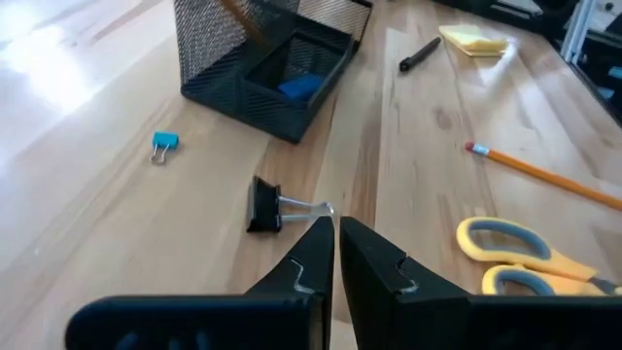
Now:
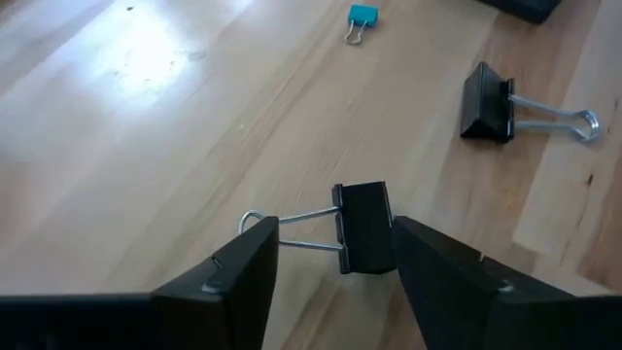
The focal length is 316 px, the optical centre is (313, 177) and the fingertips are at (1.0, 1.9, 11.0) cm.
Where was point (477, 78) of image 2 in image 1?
[254, 187]
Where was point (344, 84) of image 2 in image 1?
[149, 199]
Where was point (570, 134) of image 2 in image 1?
[319, 219]
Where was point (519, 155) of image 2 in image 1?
[288, 239]
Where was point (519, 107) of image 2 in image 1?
[286, 204]
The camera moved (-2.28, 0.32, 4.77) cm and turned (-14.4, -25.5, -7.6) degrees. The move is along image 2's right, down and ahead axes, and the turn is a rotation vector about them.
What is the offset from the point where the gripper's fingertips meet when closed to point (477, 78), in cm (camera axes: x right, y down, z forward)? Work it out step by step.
Same point in image 1: (254, 187)
Lens distortion: small
Without the rotation = (254, 187) rotated by (14.4, 25.5, 7.6) degrees = (403, 106)
Disparity in x = 403 - 477 = -74 px
Pixels from centre = 403 - 313 = 90 px
Depth = (focal length · move right - pixels from centre · move ahead) / disparity = (316 · (-2.28) - 90 · 4.77) / (-74) = (-720.48 - 429.3) / (-74) = -1149.78 / (-74) = 15.5 cm
Right of the camera ≈ 8.2 cm
Down from the camera ≈ -4.9 cm
From the fingertips = (right, down, depth) - fingertips = (8.2, -4.9, 15.5) - (1.0, 1.9, 11.0) = (7.2, -6.8, 4.5) cm
Is that point where the fingertips would close? no
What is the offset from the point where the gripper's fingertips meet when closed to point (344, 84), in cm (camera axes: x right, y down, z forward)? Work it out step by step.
Same point in image 1: (149, 199)
Lens distortion: small
Without the rotation = (149, 199) rotated by (14.4, 25.5, 7.6) degrees = (305, 109)
Disparity in x = 305 - 344 = -39 px
Pixels from centre = 305 - 313 = -8 px
Depth = (focal length · move right - pixels from centre · move ahead) / disparity = (316 · (-2.28) - (-8) · 4.77) / (-39) = (-720.48 - (-38.16)) / (-39) = -682.32 / (-39) = 17.5 cm
Right of the camera = (x - centre x) · depth / focal length = (344 - 313) · 17.5 / 316 = 1.7 cm
Down from the camera = (y - centre y) · depth / focal length = (84 - 177) · 17.5 / 316 = -5.2 cm
From the fingertips = (right, down, depth) - fingertips = (1.7, -5.2, 17.5) - (1.0, 1.9, 11.0) = (0.7, -7.1, 6.5) cm
Is that point where the fingertips would close? no
